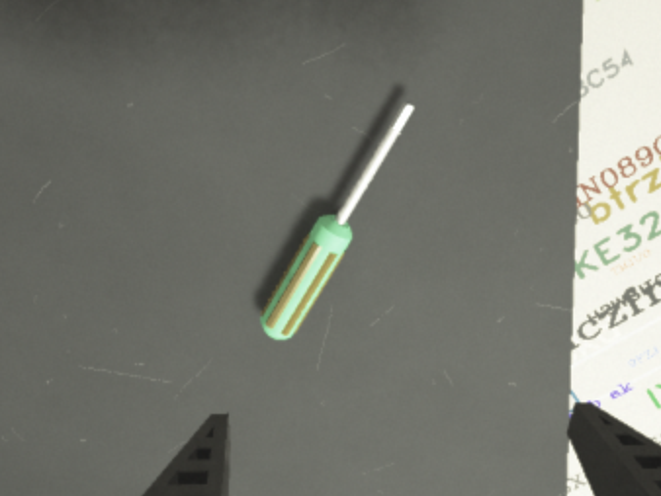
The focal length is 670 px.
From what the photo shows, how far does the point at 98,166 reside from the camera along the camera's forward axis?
0.808 ft

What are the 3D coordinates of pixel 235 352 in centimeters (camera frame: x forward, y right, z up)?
(28.9, -4.1, -4.5)

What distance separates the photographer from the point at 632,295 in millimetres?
291

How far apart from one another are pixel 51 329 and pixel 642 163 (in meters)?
0.248

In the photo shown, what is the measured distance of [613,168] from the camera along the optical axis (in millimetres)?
264

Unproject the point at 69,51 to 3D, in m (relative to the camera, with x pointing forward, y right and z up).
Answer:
(0.226, -0.091, 0.069)

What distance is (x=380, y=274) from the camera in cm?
27.6

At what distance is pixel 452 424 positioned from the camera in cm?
31.6

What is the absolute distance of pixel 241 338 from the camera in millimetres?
286

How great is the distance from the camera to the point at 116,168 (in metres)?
0.247

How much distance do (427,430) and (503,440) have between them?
0.121ft

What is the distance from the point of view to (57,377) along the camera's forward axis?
28.9cm

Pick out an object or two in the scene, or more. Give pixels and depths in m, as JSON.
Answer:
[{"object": "screwdriver", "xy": [321, 248], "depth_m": 0.252}]
